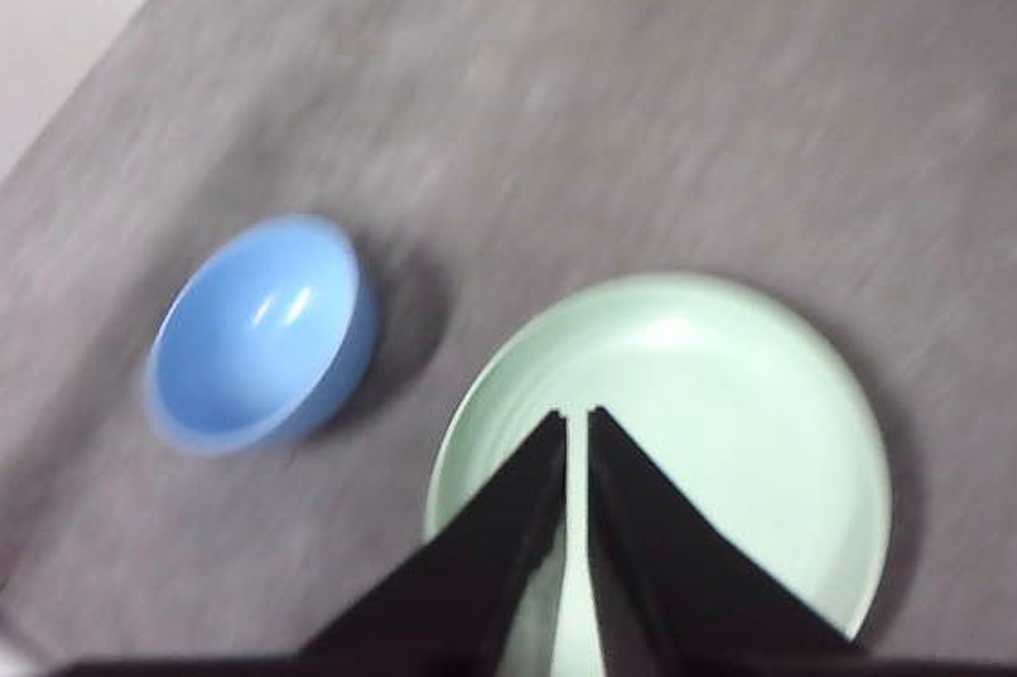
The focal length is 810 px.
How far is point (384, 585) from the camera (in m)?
0.08
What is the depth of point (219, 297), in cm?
49.1
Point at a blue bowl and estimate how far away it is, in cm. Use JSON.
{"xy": [263, 346], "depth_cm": 49.4}
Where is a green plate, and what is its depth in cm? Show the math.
Pixel: (746, 406)
Edge pixels: (474, 383), (888, 483)
Size in pixels = √((888 − 474)² + (483 − 383)²) = 426 px
True size ≈ 18.7 cm
Distance = focal length × true size / size in pixels = 810 × 18.7 / 426 = 35.6 cm
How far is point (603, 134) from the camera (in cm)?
48.8
